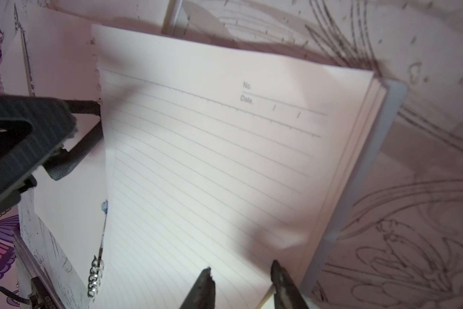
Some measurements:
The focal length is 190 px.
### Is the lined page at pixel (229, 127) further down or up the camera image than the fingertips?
up

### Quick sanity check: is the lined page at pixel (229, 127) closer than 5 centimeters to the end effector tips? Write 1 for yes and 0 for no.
0

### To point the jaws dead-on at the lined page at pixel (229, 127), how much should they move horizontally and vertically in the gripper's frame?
0.8 centimeters left, 6.1 centimeters up

